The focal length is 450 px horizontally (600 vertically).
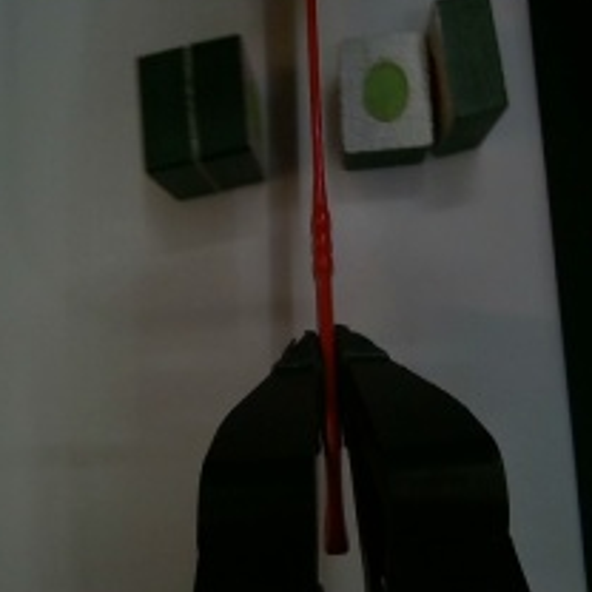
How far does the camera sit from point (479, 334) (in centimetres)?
21.2

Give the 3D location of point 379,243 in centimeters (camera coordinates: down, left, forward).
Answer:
(-2.0, -4.2, 22.2)

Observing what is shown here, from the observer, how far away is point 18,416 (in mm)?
236

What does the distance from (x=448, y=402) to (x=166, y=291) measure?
0.177 metres

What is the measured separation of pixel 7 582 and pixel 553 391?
0.276 metres

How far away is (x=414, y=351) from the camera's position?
21.6 centimetres

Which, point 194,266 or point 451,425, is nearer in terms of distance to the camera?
point 451,425

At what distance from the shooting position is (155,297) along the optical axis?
0.766 ft

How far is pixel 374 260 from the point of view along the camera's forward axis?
0.221 m

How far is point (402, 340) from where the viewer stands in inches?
8.53

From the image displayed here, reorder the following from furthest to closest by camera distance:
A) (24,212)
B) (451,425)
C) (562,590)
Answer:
(24,212)
(562,590)
(451,425)

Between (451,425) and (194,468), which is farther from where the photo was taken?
(194,468)

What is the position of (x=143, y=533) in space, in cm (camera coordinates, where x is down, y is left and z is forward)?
(8.7, 7.5, 22.2)

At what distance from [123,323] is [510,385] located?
0.194 meters

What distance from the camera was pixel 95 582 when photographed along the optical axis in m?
0.223

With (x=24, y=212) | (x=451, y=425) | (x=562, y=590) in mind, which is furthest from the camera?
(x=24, y=212)

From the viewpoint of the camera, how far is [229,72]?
7.46 inches

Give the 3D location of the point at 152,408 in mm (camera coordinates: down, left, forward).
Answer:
(42, 73, 228)

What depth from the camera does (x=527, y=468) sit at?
0.204m

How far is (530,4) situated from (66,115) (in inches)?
10.07

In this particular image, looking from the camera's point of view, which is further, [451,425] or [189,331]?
[189,331]

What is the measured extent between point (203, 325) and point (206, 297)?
1.1 cm
